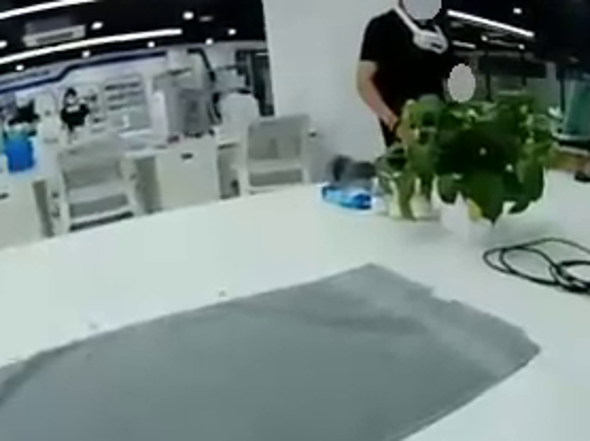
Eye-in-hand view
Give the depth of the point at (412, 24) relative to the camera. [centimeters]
171.6
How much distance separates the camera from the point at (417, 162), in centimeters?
86.8
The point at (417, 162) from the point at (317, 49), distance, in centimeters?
290.7
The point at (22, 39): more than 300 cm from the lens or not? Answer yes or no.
Yes
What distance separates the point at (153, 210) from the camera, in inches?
114.8
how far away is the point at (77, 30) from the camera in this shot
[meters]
5.535
